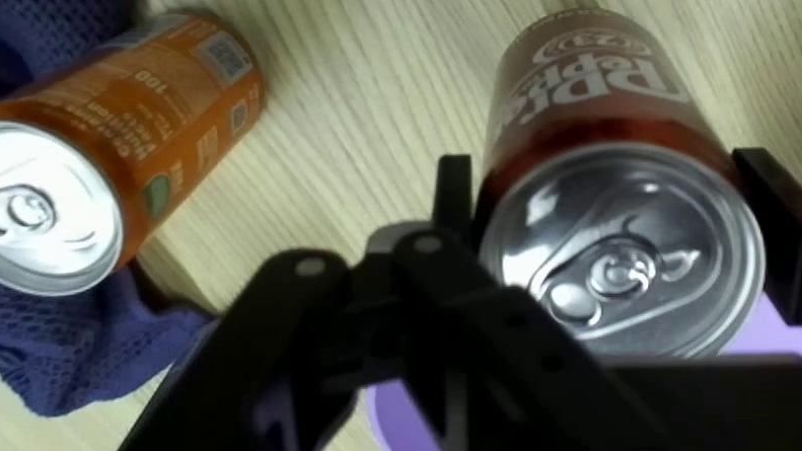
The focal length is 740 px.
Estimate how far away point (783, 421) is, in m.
0.09
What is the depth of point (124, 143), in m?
0.20
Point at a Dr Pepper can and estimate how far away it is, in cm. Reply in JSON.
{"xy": [620, 231], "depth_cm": 13.4}
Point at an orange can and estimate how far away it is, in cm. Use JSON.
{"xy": [75, 163], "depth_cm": 19.0}
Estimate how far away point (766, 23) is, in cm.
25.6
